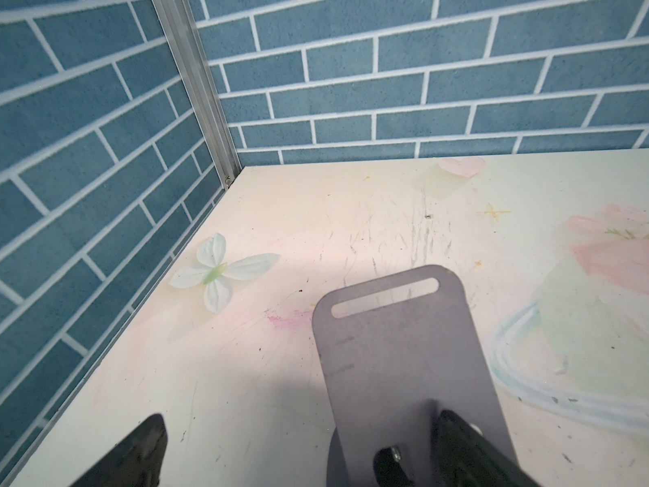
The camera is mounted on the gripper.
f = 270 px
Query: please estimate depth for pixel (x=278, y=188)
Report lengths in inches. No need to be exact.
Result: Close to 16in.
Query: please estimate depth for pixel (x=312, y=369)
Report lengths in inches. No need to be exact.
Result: Close to 8in.
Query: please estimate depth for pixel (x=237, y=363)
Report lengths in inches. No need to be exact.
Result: Close to 8in.
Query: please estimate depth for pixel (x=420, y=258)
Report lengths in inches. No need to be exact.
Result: Close to 10in.
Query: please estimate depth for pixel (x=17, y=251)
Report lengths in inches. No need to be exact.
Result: Close to 8in.
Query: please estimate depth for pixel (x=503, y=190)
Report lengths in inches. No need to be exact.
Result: Close to 13in.
